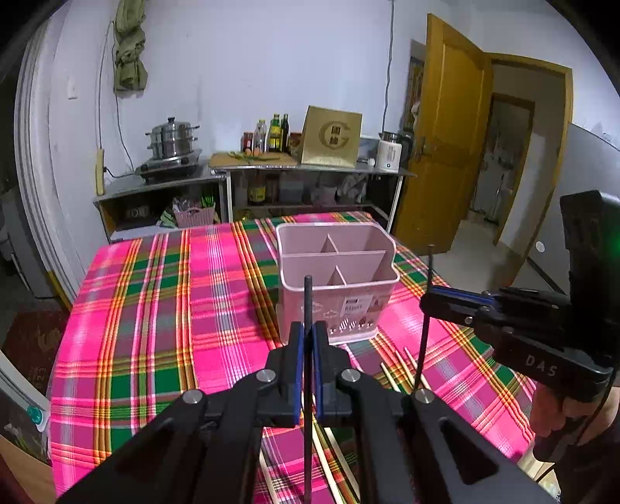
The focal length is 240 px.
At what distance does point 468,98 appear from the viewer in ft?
3.663

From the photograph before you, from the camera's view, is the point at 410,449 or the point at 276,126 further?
the point at 276,126

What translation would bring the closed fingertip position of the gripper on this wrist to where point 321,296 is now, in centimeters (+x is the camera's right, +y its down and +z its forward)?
(1.7, -0.1, 13.4)

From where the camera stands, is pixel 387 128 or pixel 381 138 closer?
pixel 381 138

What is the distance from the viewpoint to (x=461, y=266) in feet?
6.125

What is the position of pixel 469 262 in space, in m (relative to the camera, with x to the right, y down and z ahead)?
(1.594, -0.038, 1.938)

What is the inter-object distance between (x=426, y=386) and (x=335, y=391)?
27.5 cm

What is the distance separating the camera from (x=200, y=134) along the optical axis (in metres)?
1.228

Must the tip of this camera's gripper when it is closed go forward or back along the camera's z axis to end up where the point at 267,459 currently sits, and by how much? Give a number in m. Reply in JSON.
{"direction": "forward", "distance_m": 0.057}

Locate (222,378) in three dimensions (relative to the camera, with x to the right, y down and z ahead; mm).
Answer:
(-105, 141, 263)

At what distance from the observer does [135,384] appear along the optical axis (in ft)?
0.737

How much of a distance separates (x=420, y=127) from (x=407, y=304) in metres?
1.361

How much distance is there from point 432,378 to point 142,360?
0.410 m

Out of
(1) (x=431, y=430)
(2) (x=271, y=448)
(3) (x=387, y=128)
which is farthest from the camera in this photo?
(3) (x=387, y=128)

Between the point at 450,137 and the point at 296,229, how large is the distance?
167.6cm

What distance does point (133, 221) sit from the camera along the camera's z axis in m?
1.063

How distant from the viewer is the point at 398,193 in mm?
1370

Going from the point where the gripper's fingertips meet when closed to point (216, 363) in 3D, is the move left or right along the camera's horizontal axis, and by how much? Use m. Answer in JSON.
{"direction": "left", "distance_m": 0.118}

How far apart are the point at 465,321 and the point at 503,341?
3.4 cm

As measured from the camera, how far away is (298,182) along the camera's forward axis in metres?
1.490

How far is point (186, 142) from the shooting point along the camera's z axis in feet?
3.342

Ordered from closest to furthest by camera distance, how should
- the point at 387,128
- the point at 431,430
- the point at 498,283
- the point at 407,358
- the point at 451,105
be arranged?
1. the point at 431,430
2. the point at 407,358
3. the point at 451,105
4. the point at 387,128
5. the point at 498,283

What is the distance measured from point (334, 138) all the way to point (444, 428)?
124.0cm

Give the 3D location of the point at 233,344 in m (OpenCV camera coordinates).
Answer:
(-0.101, 0.108, 0.309)

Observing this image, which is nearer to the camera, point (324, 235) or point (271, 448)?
point (271, 448)

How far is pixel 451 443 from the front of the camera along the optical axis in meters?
0.046

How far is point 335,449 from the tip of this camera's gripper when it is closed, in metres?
0.182
